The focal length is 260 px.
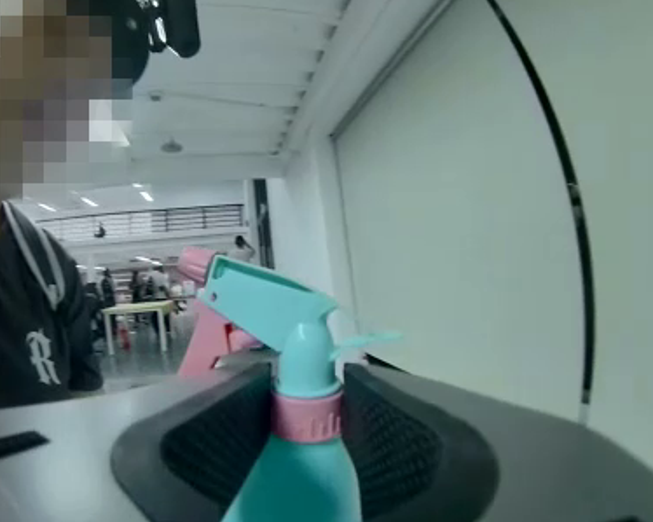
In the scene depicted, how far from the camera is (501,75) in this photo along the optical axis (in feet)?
2.820

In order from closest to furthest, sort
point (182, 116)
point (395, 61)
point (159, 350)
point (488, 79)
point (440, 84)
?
point (488, 79)
point (440, 84)
point (395, 61)
point (182, 116)
point (159, 350)

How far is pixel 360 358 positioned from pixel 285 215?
2149 millimetres

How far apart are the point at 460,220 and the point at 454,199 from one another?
110 millimetres

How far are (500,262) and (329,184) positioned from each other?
1679 mm

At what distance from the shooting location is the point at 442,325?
1.443m

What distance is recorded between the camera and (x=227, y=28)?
126.9 centimetres

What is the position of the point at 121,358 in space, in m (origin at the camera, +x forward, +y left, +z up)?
(3.089, 2.917, -1.489)

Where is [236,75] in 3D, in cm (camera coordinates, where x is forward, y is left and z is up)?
(174.3, 71.2, 149.2)

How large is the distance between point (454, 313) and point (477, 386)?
0.404 metres

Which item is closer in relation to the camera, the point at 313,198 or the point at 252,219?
the point at 313,198

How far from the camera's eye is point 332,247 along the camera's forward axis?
236.2 cm

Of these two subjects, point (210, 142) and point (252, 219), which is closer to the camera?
point (210, 142)

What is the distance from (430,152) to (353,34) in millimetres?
900

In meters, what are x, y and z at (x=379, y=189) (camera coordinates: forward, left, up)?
(1.843, -0.390, 0.513)

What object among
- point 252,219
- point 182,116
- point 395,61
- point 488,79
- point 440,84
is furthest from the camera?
point 252,219

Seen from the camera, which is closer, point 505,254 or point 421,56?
point 505,254

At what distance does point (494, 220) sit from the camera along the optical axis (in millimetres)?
1069

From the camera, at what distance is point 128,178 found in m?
2.632

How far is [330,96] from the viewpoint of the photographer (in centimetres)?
186.2

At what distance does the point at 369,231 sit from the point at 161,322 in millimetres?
4043

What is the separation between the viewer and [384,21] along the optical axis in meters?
1.147

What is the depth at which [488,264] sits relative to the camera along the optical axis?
113.3 cm
